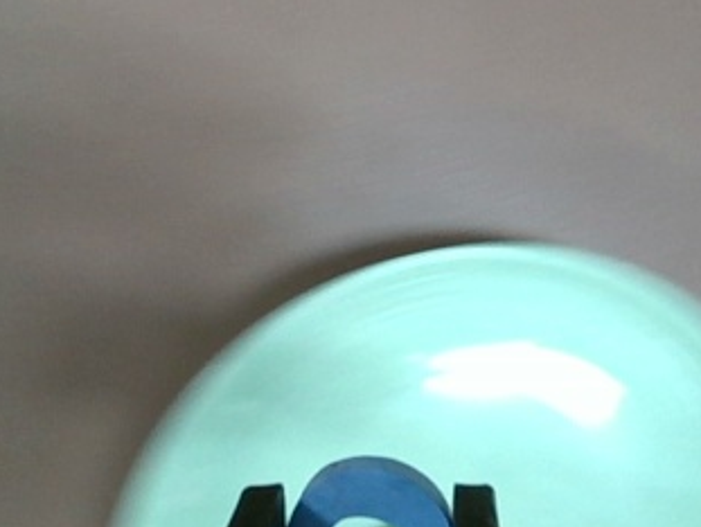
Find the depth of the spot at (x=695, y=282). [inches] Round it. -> around 10 in
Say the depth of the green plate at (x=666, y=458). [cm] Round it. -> around 25 cm
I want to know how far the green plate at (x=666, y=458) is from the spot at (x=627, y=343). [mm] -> around 39 mm
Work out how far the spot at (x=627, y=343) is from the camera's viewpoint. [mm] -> around 244 mm
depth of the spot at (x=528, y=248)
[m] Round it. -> around 0.23 m
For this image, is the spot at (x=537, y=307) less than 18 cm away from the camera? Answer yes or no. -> no
